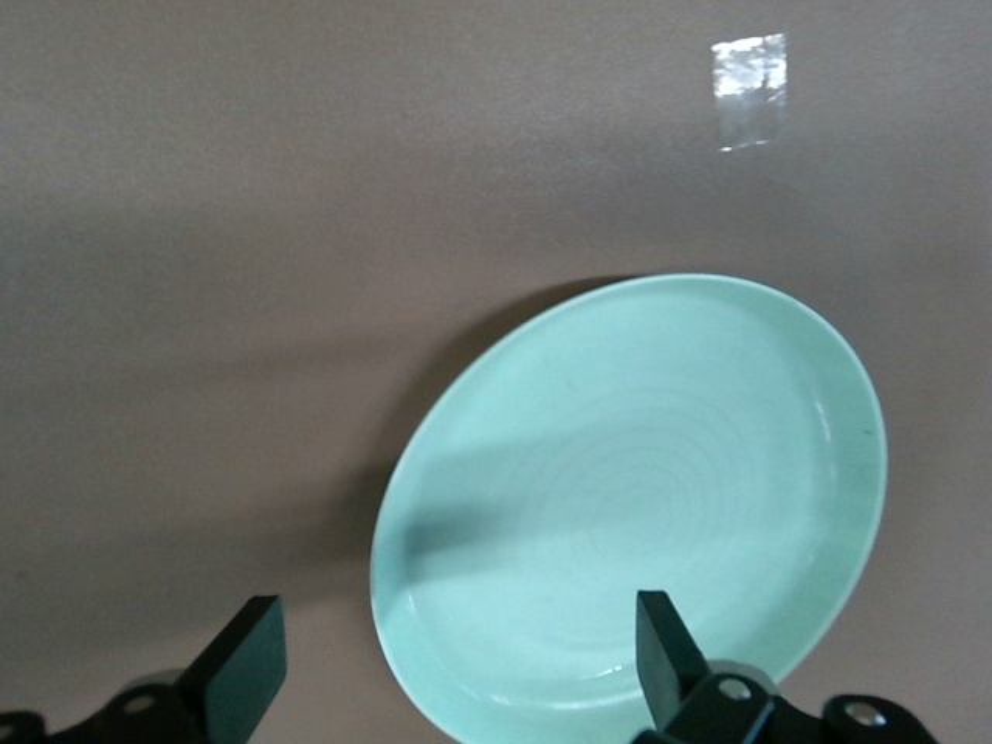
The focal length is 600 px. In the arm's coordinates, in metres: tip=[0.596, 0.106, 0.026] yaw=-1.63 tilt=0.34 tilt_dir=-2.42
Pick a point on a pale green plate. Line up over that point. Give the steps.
Pale green plate: pixel (673, 433)
Going straight down, the gripper lands at: (442, 535)
Offset right in the picture ≈ 0.082 m
Offset up in the picture ≈ 0.026 m
Picture right, in the arm's axes = (cos(yaw), sin(yaw)) = (cos(-1.63), sin(-1.63)) = (-0.059, -0.998)
Picture up, in the arm's axes = (-sin(yaw), cos(yaw)) = (0.998, -0.059)
Move = offset right × picture right + offset up × picture up = 0.082 × (-0.059, -0.998) + 0.026 × (0.998, -0.059) = (0.021, -0.083) m
Goal = tip + move = (0.596, 0.106) + (0.021, -0.083) = (0.617, 0.023) m
Length of the move = √(0.021² + (-0.083)²) = 0.086 m
Lined up already (within 0.02 m)? 0.086 ≥ 0.02, so no
